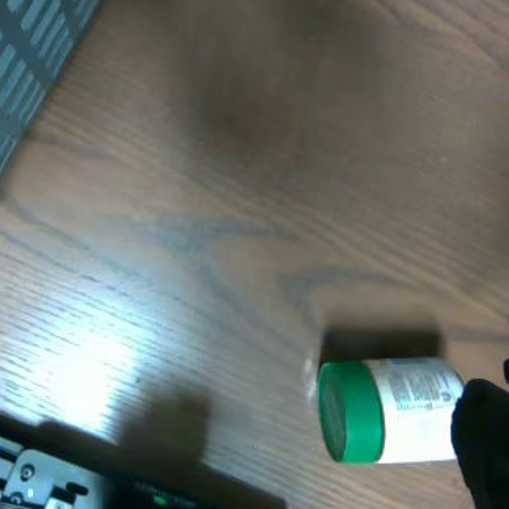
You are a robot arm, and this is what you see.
Side of the gripper the bottle at (x=387, y=398) is on (as seen in the image): right
For it to be horizontally centred in the picture, the green ribbed lid at (x=349, y=391) would have to travel to the left.
